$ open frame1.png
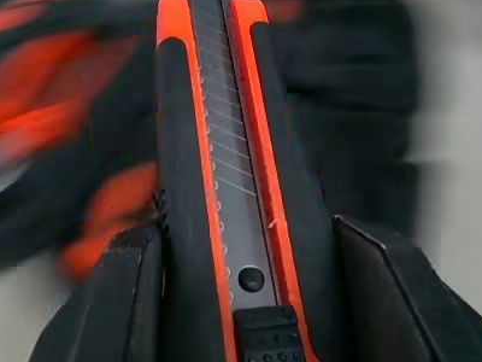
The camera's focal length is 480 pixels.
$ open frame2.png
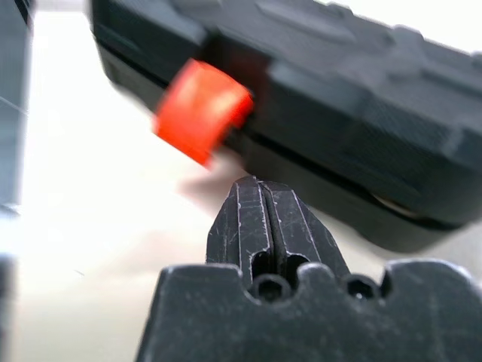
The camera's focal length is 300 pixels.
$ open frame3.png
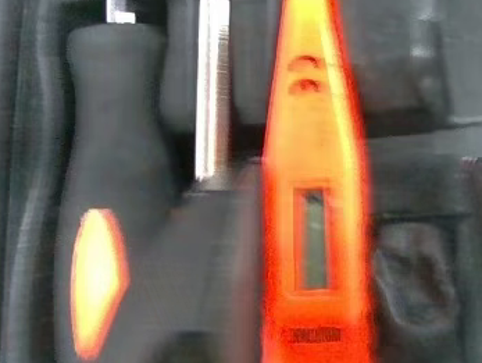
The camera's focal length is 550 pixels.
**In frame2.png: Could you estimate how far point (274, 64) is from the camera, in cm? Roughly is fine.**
About 11 centimetres.

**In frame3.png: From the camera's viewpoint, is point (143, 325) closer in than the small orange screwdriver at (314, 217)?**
Yep

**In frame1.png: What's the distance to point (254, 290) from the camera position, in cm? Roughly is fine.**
9 centimetres.

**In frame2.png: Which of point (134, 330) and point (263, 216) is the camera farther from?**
Point (134, 330).

